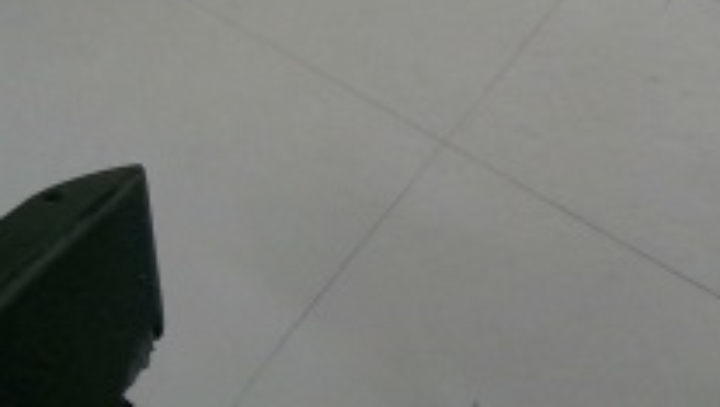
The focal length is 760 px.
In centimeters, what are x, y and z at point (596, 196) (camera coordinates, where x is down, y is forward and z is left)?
(-0.2, 20.9, -6.7)

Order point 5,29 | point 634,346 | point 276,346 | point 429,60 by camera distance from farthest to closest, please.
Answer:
point 5,29 > point 429,60 > point 276,346 > point 634,346

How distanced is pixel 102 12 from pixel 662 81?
0.196m

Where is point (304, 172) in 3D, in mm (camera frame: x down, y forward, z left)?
(-10, 232, 16)

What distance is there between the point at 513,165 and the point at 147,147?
11.5cm

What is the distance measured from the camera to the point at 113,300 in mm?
85

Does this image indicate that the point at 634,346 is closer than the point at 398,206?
Yes

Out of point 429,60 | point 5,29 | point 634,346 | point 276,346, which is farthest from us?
point 5,29

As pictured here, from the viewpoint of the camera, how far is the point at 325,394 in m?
0.200

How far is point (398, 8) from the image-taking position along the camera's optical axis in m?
0.255

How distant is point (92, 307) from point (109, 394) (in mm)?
10

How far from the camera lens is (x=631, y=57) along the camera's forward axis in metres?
0.228

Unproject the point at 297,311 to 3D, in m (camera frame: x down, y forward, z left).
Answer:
(0.029, 0.212, 0.016)

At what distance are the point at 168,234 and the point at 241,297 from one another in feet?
0.105

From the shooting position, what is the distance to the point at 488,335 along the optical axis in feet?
0.649

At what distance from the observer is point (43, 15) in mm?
285

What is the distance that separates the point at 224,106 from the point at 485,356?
11.7cm

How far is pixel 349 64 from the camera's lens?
24.8 cm

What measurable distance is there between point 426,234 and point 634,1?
0.106m

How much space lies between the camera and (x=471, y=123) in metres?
0.229

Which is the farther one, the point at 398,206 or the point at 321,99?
the point at 321,99

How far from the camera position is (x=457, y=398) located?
0.632 feet

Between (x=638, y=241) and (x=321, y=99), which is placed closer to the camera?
(x=638, y=241)
